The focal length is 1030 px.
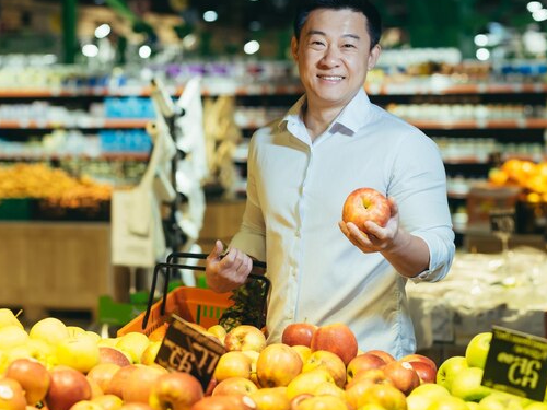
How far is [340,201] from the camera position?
266 cm

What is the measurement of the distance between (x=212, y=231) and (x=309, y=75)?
5942mm

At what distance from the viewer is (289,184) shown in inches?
108

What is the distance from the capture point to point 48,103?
12398 millimetres

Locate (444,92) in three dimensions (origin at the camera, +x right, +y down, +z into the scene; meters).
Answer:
(1.71, -1.13, 10.31)

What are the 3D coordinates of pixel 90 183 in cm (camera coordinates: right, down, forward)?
(-156, -19, 881)

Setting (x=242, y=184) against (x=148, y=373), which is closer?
(x=148, y=373)

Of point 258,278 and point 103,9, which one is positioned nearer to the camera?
point 258,278

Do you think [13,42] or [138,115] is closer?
[138,115]

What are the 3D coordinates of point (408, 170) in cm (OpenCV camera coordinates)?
(34, -9, 259)

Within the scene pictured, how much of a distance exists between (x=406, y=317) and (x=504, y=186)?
3.91 metres

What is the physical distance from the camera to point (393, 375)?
208 centimetres

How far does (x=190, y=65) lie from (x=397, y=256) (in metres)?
9.31

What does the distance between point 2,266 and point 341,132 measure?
609 centimetres

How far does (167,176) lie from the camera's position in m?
6.13

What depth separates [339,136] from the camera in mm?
2706

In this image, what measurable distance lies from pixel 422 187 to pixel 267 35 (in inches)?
801

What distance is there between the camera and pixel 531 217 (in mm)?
6249

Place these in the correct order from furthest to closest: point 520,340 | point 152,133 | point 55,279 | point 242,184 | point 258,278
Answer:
point 242,184, point 55,279, point 152,133, point 258,278, point 520,340

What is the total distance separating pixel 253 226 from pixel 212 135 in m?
6.42

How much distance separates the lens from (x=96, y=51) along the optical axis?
1488cm

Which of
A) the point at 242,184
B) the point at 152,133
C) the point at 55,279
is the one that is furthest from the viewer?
the point at 242,184

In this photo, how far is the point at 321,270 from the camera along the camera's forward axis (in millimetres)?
2692
